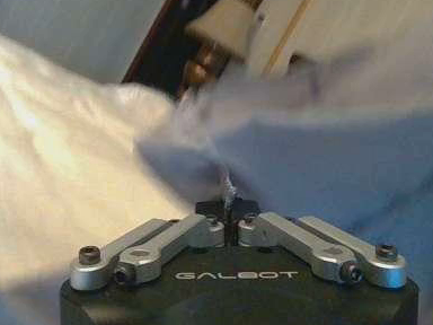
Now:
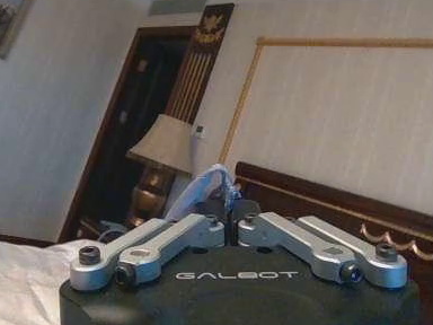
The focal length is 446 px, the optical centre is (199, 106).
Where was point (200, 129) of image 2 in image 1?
[262, 16]
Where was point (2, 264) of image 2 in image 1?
[60, 75]
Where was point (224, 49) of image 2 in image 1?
out of view
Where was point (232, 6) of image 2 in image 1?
out of view
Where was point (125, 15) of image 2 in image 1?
out of view
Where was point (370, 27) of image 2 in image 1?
out of view
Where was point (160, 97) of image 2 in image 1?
out of view
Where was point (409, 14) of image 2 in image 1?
out of view
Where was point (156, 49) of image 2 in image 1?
out of view
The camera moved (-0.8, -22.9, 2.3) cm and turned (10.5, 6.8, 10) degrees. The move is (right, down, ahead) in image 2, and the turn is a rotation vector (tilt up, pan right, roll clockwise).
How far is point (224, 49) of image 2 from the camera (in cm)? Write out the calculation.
Match in image 1: out of view, so can't triangulate
Estimated depth ≈ 311.7 cm
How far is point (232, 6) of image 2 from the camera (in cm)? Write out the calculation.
Match in image 1: out of view, so can't triangulate
Estimated depth ≈ 321.4 cm
